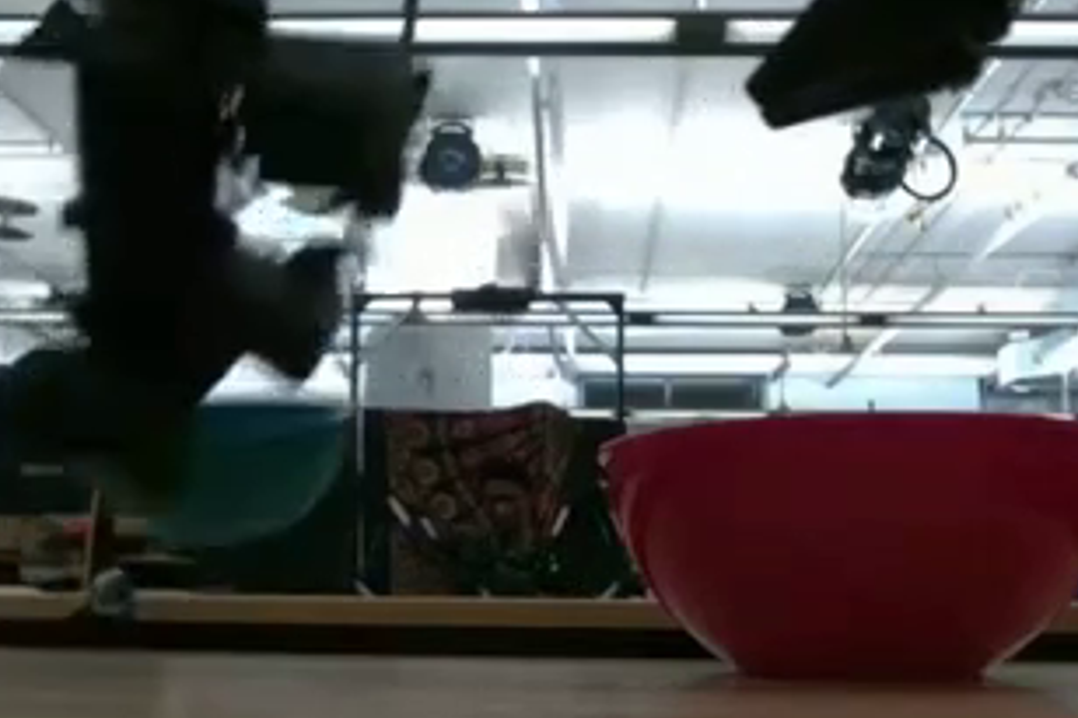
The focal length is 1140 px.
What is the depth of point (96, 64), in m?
0.431
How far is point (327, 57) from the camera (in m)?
0.471
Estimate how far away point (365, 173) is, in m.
0.472
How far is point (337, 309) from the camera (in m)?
0.501
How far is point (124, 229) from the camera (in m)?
0.461
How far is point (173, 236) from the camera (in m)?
0.464
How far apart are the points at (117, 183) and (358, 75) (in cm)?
10.5
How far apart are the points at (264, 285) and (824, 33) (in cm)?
24.7
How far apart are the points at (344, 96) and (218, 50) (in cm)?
6.4
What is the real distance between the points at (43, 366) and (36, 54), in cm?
11.7
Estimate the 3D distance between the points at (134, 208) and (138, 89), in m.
0.047
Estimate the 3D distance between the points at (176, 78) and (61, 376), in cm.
12.4
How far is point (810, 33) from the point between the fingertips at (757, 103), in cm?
4.4
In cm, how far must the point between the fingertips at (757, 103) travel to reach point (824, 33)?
4.8
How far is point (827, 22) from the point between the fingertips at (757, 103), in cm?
5.0
